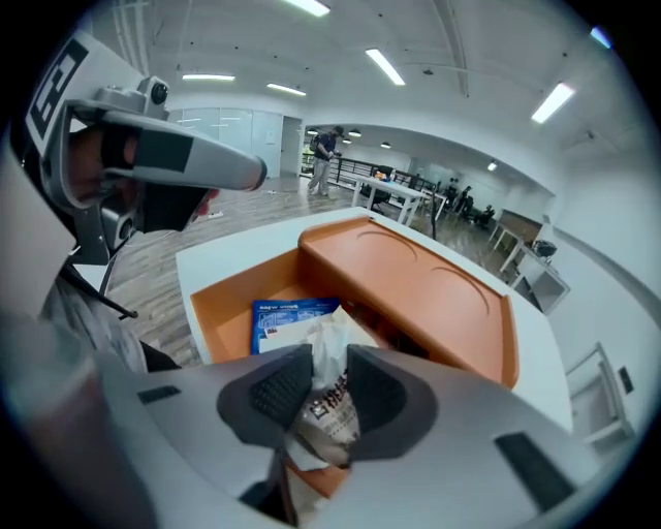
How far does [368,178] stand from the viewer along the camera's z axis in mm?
1969

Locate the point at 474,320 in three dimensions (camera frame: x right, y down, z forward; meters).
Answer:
(0.132, 0.049, 0.111)

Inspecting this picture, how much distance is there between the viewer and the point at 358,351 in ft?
0.319

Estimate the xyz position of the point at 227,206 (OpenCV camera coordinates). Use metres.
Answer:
(-1.899, -1.120, 2.404)

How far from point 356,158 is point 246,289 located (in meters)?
5.910

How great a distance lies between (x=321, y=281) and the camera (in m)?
0.177

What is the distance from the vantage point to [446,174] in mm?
3718

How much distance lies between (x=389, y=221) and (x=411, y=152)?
5.217 m

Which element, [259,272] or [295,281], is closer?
[259,272]

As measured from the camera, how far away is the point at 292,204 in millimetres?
2823

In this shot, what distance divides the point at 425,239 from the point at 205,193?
0.517 meters

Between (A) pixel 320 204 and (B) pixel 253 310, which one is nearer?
(B) pixel 253 310

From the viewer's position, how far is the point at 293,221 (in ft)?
1.249

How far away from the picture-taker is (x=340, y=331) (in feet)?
0.393

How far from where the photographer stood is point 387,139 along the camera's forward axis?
3891 millimetres

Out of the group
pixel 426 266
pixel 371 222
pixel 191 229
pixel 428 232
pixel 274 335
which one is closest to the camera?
pixel 274 335

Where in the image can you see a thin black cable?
(97,296)

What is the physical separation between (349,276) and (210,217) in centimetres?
278.7
